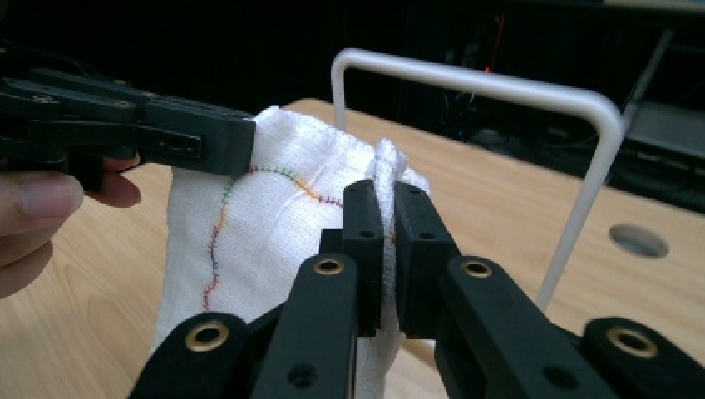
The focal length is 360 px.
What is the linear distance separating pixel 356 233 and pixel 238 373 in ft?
0.122

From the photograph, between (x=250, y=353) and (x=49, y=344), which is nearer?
(x=250, y=353)

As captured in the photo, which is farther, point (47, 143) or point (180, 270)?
point (180, 270)

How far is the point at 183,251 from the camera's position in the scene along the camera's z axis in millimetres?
158

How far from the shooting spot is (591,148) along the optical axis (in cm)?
174.2

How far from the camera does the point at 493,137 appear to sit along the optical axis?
1970mm

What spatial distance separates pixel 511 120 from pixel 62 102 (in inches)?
75.44

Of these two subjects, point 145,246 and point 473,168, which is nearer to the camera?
point 145,246

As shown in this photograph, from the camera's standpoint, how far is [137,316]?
295 mm

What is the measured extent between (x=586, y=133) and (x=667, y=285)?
174.4 cm

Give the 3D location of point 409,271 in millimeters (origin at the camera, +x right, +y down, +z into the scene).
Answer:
(13, 16, 79)

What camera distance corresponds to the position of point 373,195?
0.324 feet

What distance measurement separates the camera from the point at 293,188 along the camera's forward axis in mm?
143

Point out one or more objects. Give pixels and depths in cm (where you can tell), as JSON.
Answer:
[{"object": "towel", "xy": [275, 216], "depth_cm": 14.1}, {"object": "hoop bar", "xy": [499, 82]}]

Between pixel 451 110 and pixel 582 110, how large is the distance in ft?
5.694

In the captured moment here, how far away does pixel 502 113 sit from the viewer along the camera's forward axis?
6.233ft

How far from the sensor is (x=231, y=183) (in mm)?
148

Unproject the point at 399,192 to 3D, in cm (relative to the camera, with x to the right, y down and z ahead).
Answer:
(1.4, -0.2, 10.5)
